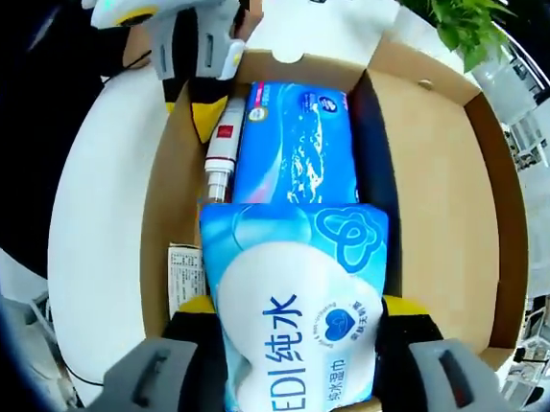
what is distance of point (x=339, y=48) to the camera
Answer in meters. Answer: Maybe 0.288m.
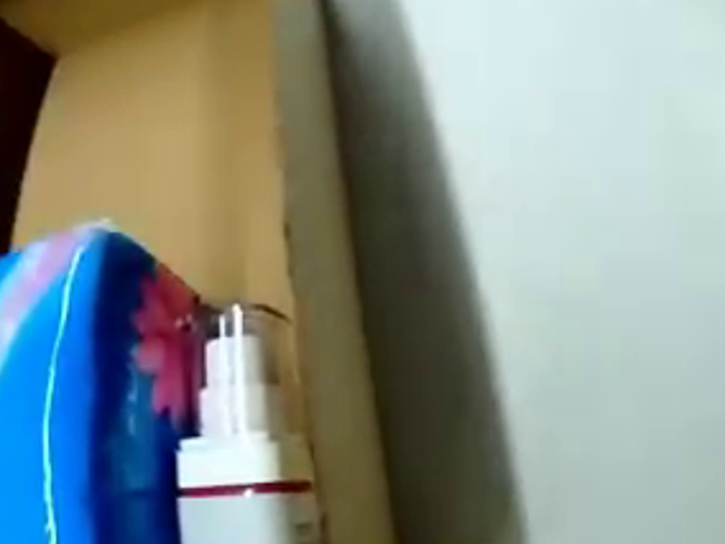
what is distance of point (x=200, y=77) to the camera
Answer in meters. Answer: Maybe 0.194m.
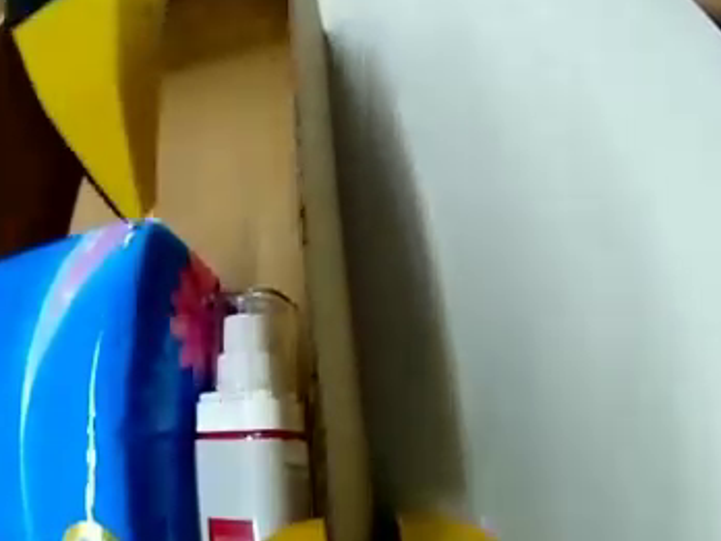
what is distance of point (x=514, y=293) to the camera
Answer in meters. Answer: Maybe 0.145m.
